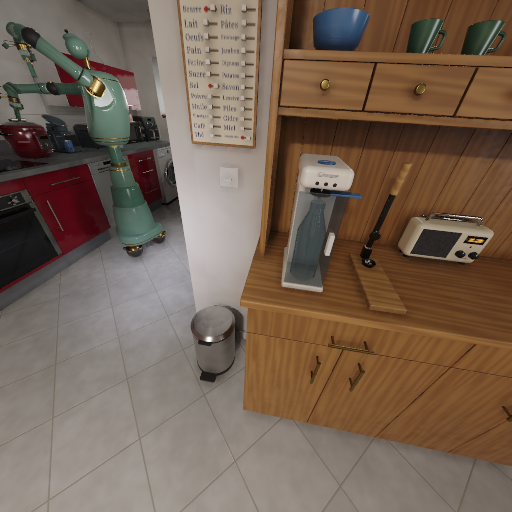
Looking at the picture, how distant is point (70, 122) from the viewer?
98.55 inches

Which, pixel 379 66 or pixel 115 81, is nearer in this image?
pixel 379 66

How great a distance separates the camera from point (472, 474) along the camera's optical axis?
98.2cm

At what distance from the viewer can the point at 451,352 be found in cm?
61.3

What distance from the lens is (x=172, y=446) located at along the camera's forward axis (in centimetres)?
100.6

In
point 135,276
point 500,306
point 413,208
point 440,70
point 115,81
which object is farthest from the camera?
point 135,276

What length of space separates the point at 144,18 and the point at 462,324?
4498 mm

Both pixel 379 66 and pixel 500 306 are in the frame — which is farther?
pixel 500 306

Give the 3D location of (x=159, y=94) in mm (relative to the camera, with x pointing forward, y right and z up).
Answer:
(3386, -1570, 2628)

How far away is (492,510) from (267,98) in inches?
75.53

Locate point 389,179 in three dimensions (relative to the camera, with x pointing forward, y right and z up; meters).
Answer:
(0.790, 0.507, 0.290)

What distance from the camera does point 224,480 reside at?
36.31 inches

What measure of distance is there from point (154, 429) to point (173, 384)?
21.5 centimetres

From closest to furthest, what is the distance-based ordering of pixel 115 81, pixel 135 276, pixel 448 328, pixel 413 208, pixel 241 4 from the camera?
pixel 448 328
pixel 241 4
pixel 413 208
pixel 115 81
pixel 135 276

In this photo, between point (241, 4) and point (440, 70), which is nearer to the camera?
point (440, 70)

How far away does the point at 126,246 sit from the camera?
2.221 meters

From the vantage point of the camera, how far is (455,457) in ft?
3.377

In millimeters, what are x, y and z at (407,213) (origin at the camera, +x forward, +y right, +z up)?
(847, 617, 173)

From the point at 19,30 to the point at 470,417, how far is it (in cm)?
292.1

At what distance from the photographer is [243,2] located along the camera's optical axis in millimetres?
607

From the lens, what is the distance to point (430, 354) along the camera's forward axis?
0.631m

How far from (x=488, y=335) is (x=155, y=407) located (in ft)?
4.721

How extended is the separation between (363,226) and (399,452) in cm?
113.9
